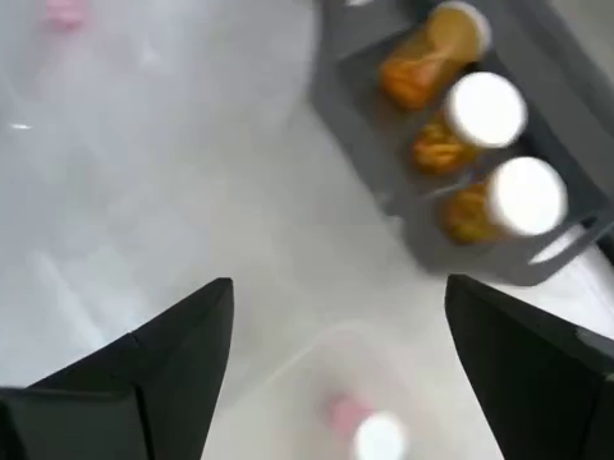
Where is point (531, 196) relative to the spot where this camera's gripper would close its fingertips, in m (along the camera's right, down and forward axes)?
(0.114, -0.037, 0.121)

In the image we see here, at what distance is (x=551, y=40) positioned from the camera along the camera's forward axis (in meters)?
0.251

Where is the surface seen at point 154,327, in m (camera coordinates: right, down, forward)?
(-0.028, 0.018, 0.077)

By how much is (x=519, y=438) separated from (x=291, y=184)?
222mm

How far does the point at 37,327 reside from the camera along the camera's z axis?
9.43 inches

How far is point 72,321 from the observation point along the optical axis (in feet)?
0.798

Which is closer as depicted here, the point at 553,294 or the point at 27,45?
the point at 27,45

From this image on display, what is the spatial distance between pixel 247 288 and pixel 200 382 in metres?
0.184

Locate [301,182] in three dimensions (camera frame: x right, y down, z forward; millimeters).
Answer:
(-4, -33, 284)

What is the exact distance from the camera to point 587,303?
0.305 meters

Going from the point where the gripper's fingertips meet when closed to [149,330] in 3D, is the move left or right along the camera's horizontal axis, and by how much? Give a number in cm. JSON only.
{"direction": "left", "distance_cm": 4.0}

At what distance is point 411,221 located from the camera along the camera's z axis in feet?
0.961

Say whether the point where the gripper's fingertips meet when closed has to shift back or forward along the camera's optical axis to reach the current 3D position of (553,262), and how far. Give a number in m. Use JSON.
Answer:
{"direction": "forward", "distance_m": 0.109}

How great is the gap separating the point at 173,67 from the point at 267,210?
11.8 centimetres

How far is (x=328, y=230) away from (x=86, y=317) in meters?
0.157

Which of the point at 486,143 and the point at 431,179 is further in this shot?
the point at 431,179

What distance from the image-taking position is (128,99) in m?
0.274

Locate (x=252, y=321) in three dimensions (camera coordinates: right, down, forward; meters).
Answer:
(-0.034, 0.057, 0.261)

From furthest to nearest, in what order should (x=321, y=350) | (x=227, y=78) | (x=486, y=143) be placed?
(x=227, y=78) > (x=321, y=350) > (x=486, y=143)

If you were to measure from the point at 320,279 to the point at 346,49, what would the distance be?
6.76 inches

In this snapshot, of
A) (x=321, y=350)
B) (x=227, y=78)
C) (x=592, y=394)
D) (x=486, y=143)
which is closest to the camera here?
(x=592, y=394)

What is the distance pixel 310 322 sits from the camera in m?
0.267

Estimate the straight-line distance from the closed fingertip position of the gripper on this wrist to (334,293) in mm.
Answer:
167

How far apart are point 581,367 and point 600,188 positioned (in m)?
0.252

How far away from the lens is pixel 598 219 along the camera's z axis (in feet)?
0.799

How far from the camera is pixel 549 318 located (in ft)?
0.260
